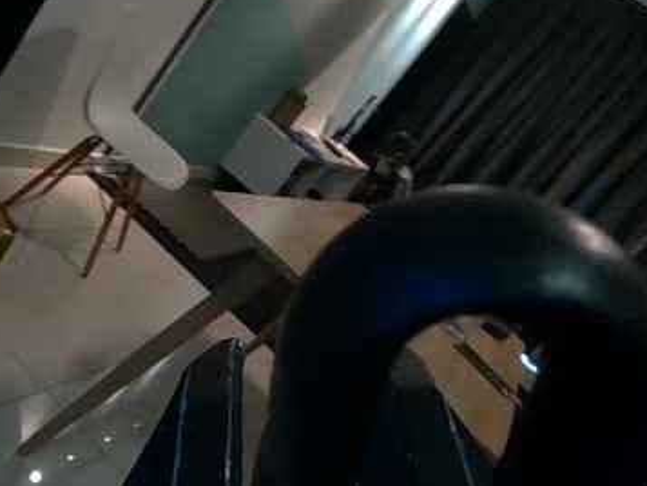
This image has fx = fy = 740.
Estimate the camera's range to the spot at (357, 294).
That's 0.060 m.
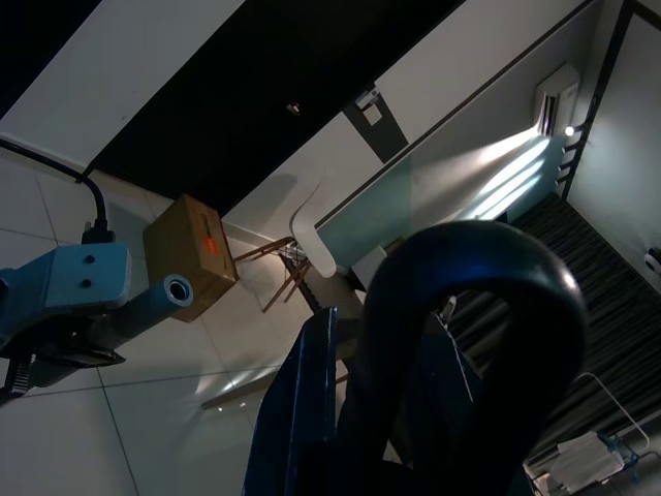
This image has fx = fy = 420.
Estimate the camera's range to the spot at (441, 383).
That's 0.077 m.
